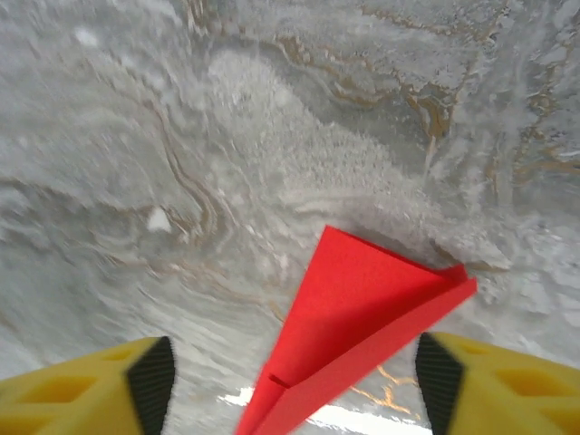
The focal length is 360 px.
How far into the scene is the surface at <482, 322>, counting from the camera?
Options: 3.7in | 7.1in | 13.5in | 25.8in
7.1in
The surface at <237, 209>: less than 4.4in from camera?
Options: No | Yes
No
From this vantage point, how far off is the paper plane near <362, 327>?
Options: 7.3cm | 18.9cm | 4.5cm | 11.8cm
18.9cm
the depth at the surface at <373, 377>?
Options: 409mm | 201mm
201mm
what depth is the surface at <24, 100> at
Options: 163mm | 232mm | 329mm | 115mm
329mm
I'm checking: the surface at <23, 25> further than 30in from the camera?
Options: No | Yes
No
